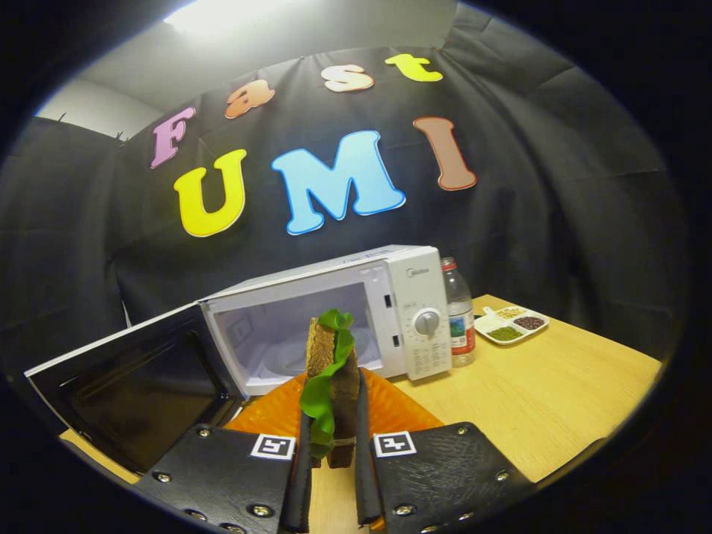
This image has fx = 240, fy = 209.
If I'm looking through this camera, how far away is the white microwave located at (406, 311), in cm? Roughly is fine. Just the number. 34
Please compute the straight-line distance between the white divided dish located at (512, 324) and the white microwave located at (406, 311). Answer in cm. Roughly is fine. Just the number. 30
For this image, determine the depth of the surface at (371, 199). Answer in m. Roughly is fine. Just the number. 0.66
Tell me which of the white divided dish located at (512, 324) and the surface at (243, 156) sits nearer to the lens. white divided dish located at (512, 324)
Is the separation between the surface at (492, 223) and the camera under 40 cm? No
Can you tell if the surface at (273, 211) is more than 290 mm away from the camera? Yes
